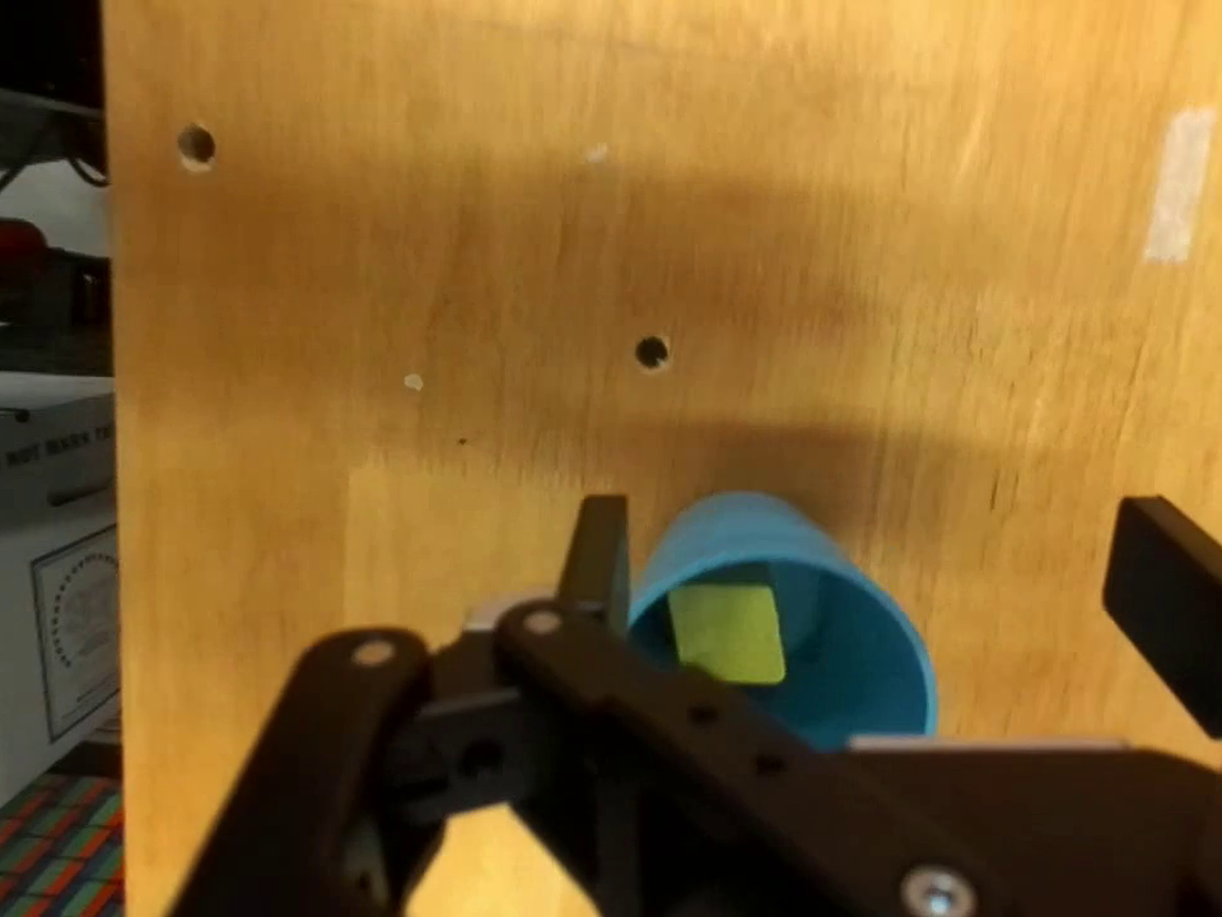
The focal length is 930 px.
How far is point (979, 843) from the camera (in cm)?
7.9
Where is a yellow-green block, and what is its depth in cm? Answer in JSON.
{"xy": [726, 619], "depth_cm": 22.3}
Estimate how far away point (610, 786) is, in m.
0.10
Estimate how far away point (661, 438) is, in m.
0.27
